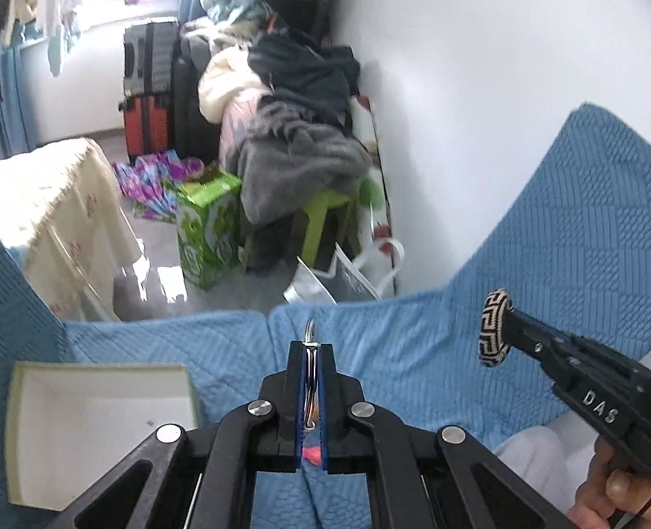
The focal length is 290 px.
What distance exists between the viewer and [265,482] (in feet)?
0.930

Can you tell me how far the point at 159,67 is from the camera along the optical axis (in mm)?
1009

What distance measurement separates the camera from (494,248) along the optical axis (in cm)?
47.2

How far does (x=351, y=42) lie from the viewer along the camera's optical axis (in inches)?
39.42

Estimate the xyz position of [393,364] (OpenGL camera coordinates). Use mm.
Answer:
(113, -163, -457)

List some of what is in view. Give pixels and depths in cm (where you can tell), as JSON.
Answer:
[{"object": "white bag", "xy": [350, 279], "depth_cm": 78.9}, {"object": "cream-covered table", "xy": [55, 212]}, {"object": "green carton", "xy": [207, 236], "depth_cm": 80.5}, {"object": "thin silver ring bangle", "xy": [310, 331]}, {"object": "blue textured blanket", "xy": [412, 336], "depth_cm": 50.9}]

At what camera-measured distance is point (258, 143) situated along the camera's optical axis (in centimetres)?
73.0

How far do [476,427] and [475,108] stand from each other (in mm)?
656

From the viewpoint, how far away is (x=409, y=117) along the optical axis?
77.2 centimetres

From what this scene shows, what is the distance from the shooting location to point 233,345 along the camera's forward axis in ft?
1.339

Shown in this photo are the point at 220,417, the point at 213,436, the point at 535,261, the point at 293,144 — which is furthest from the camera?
the point at 293,144

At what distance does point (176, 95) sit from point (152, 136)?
0.284 meters

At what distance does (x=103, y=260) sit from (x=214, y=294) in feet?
1.352

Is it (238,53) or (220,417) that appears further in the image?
(238,53)

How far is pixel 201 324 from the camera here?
1.377 feet

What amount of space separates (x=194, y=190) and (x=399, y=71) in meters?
0.730

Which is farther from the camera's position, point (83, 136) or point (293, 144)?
point (83, 136)

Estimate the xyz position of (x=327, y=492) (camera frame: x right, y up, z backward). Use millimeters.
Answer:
(7, -285, -288)
